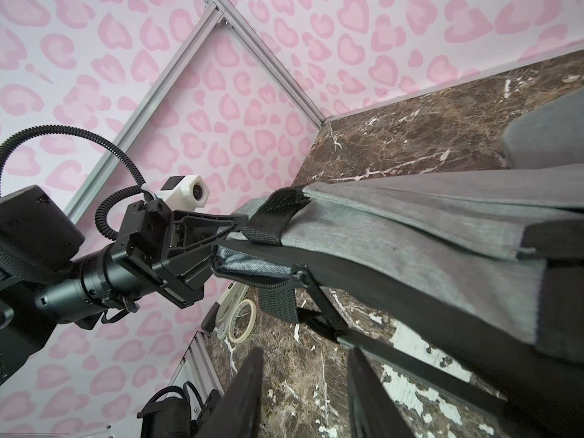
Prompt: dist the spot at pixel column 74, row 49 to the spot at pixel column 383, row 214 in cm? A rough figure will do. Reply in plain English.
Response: Taking depth into account, the spot at pixel column 74, row 49 and the spot at pixel column 383, row 214 are 72cm apart.

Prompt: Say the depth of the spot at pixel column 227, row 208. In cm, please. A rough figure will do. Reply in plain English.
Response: The camera sees the spot at pixel column 227, row 208 at a depth of 73cm.

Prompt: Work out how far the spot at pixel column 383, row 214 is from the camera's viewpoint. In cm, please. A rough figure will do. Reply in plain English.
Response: The camera sees the spot at pixel column 383, row 214 at a depth of 12cm.

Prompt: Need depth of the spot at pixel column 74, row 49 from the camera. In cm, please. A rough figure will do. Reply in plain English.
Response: Looking through the camera, the spot at pixel column 74, row 49 is about 53cm away.

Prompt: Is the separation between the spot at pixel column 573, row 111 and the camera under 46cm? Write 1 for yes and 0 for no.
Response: 1

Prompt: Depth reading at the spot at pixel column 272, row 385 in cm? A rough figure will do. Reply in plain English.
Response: The distance between the lens and the spot at pixel column 272, row 385 is 44cm.

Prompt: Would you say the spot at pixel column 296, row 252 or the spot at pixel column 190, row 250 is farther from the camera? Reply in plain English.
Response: Given the spot at pixel column 296, row 252 and the spot at pixel column 190, row 250, the farther one from the lens is the spot at pixel column 190, row 250.

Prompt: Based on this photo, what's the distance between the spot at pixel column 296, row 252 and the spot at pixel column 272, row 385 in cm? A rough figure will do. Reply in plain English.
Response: The Euclidean distance from the spot at pixel column 296, row 252 to the spot at pixel column 272, row 385 measures 40cm.

